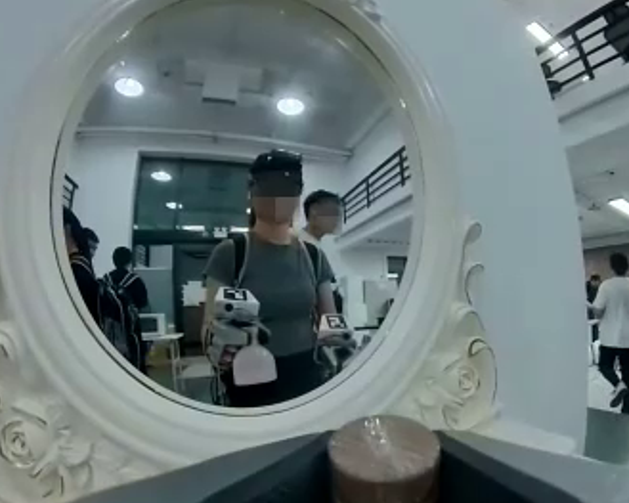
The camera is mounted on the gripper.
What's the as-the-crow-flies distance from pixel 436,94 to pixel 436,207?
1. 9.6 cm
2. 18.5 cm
2
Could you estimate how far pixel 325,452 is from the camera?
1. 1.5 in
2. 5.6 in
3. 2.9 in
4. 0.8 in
3
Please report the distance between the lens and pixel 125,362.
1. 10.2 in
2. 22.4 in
1
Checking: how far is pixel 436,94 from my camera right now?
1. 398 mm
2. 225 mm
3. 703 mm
1
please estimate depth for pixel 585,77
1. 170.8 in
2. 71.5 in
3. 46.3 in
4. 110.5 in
2
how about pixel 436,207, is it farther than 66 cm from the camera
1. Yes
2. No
2
